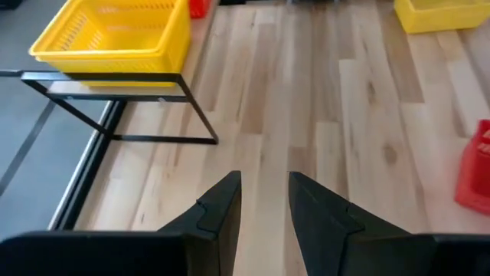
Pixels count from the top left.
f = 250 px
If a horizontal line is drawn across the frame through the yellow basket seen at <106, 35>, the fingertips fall below it.
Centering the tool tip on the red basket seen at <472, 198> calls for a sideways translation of 27 cm right.
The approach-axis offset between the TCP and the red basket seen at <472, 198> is 17 cm.
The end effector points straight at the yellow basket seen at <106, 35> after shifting 21 cm left and 8 cm up.
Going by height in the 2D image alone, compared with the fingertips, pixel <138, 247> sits lower.
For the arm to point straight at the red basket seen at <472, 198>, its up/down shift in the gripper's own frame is 12 cm down.
